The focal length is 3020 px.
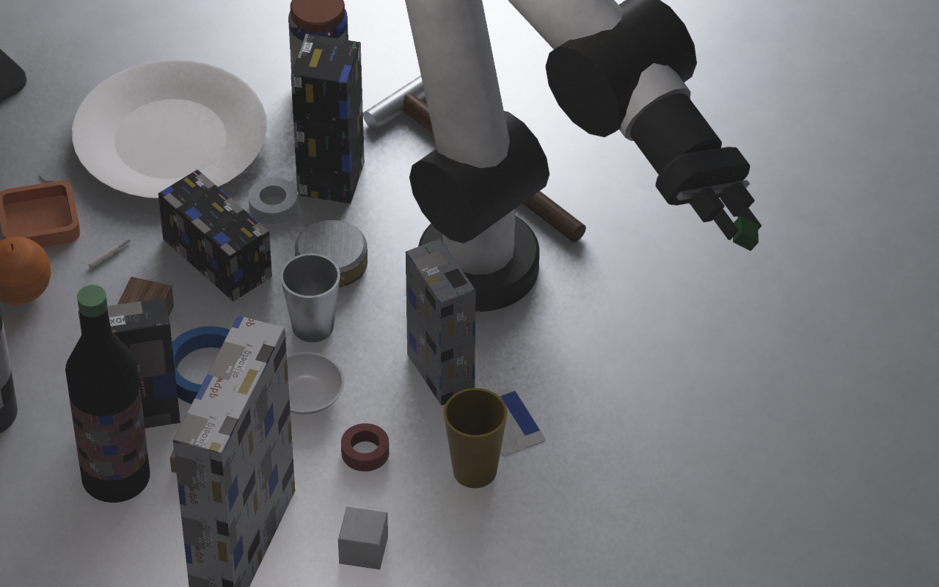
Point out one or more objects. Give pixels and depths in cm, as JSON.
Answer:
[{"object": "block", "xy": [363, 538], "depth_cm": 324.1}]

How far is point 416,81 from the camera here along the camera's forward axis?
12.237 feet

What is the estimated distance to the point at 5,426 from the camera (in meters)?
3.391

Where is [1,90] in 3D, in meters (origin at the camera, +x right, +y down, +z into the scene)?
(-0.579, -0.251, 3.740)

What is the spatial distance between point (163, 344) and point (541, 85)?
70.4 cm

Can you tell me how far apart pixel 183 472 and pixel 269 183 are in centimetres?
64.1

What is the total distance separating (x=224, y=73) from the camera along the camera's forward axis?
3744 mm

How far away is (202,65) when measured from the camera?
3.753 meters

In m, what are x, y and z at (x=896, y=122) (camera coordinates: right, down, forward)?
(0.526, -0.210, 3.723)

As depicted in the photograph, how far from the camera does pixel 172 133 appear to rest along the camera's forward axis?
145.66 inches

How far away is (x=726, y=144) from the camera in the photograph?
3697 millimetres

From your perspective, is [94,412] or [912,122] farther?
[912,122]

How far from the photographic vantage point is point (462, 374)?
11.150ft

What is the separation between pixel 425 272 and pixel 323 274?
19.1cm

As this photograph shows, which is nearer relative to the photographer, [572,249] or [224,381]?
[224,381]

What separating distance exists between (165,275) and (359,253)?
0.760 ft

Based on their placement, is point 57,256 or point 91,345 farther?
point 57,256

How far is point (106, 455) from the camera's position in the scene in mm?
3265
